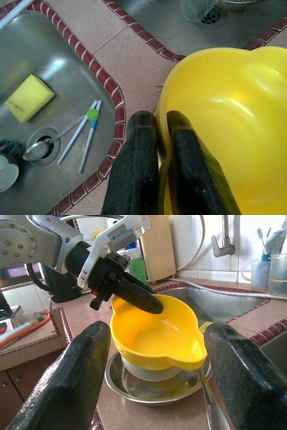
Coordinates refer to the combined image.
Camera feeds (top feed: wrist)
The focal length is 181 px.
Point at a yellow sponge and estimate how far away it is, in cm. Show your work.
Location: (28, 97)
Opposite edges: (13, 114), (44, 83)
Apparent span = √((44 − 13)² + (114 − 83)²) = 44 px
True span ≈ 9.7 cm
Depth = focal length × true span / apparent span = 181 × 9.7 / 44 = 39.9 cm
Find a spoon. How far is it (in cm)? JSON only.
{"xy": [38, 149], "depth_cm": 39.0}
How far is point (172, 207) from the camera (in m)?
0.07
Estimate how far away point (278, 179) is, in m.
0.14
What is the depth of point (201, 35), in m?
0.40
